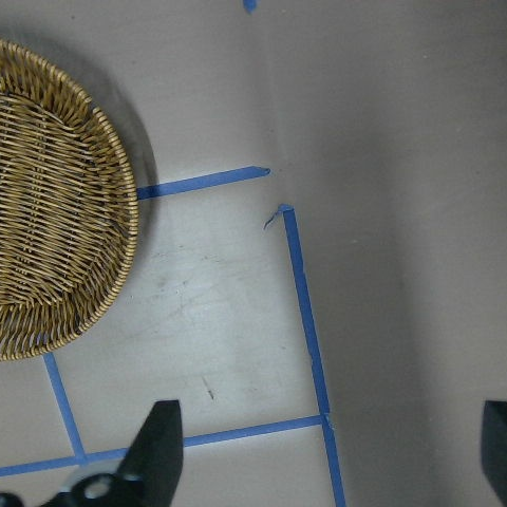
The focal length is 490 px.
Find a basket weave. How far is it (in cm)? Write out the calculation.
Pixel: (39, 194)
Edges: (39, 56), (39, 354)
Size in pixels = 354 - 56 = 298 px
Actual size ≈ 22.8 cm
Depth = focal length · actual size / size in pixels = 490 · 22.8 / 298 = 37.5 cm
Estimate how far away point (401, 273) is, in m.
0.427
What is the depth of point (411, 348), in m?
0.446
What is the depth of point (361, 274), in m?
0.426
